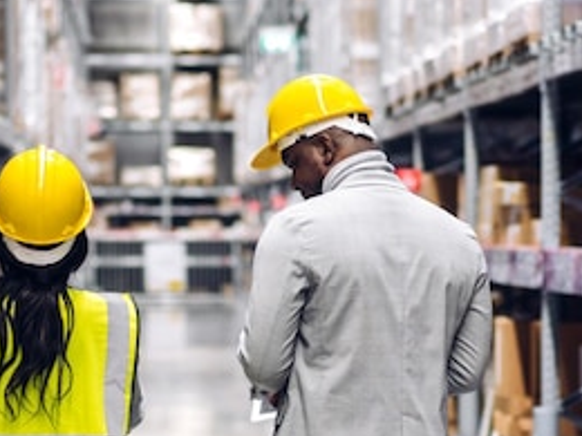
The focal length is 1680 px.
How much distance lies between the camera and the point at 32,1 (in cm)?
1247

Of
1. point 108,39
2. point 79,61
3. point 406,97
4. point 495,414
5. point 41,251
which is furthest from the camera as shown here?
point 108,39

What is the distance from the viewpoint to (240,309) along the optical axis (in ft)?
81.0

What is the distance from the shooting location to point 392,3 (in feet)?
33.7

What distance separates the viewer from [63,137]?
15800 mm

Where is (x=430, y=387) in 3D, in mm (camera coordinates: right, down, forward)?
(289, 351, 3463)

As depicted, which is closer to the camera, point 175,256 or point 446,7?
point 446,7

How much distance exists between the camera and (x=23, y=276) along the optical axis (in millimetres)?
3103

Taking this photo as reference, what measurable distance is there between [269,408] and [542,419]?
12.4ft

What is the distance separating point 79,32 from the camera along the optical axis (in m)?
22.7

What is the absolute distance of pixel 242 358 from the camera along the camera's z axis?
345 centimetres

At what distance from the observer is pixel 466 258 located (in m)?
3.53

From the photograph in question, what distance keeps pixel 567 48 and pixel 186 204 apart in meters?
21.1

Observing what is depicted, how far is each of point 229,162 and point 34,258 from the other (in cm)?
2457

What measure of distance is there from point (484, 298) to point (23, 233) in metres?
1.07

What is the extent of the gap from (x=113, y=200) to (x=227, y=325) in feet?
18.4

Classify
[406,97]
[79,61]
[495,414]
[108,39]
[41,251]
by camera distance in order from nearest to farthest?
[41,251], [495,414], [406,97], [79,61], [108,39]

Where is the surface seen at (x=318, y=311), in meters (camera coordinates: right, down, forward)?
(0.06, 0.19, 3.40)

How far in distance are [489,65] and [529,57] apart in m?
0.70

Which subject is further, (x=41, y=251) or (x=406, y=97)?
(x=406, y=97)

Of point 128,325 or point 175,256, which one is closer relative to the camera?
point 128,325

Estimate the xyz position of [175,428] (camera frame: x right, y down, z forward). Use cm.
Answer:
(-79, 144, 1151)

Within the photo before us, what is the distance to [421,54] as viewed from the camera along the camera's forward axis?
9.20 meters
